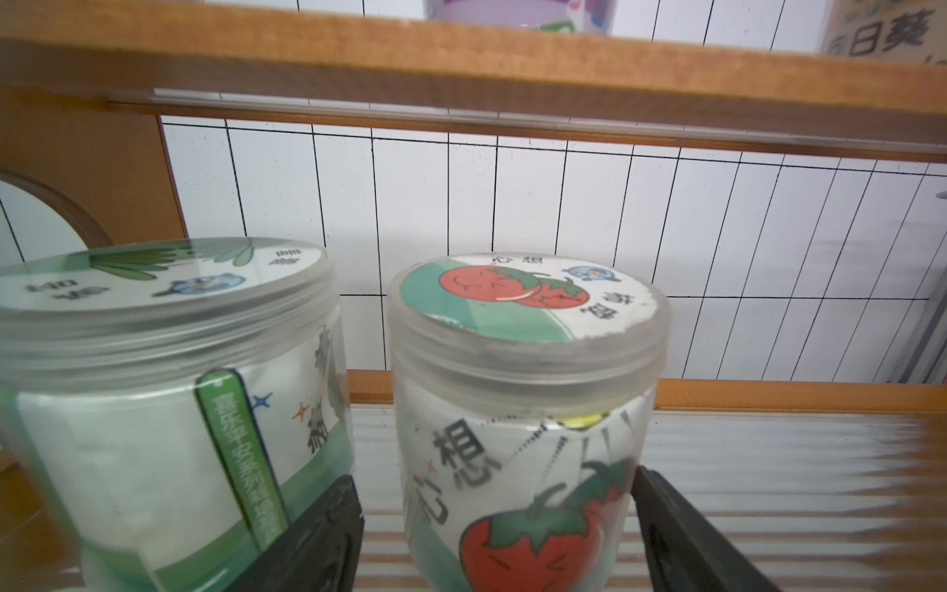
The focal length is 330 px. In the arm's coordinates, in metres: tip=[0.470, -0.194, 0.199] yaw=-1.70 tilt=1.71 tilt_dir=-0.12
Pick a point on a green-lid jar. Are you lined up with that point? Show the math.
Green-lid jar: pixel (154, 317)
Going straight down, the gripper lands at: (490, 485)
Error right in the picture ≈ -0.077 m
Error up in the picture ≈ -0.006 m, after correcting for the viewing angle (in raw pixels, the point is above the landing spot)
Picture right, in the arm's axes = (cos(yaw), sin(yaw)) = (cos(-1.70), sin(-1.70)) = (-0.129, -0.992)
Picture up, in the arm's axes = (-sin(yaw), cos(yaw)) = (0.992, -0.129)
Move = error right · picture right + error up · picture up = -0.077 · (-0.129, -0.992) + (-0.006) · (0.992, -0.129) = (0.004, 0.077) m
Target = tip + move = (0.470, -0.194) + (0.004, 0.077) = (0.474, -0.117) m
Length of the move = √(0.004² + 0.077²) = 0.077 m
Lined up (within 0.02 m)? 0.077 ≥ 0.02, so no
